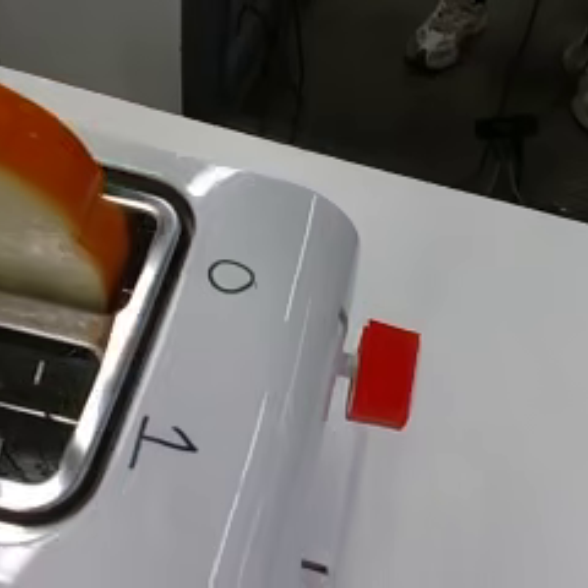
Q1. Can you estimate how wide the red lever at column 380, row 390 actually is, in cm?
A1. 1.7 cm

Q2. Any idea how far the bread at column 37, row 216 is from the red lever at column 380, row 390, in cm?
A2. 11.8 cm

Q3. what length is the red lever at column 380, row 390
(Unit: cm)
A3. 3.3 cm

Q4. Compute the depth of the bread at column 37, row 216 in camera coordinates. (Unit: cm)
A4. 19.0 cm

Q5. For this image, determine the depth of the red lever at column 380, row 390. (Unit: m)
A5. 0.238 m

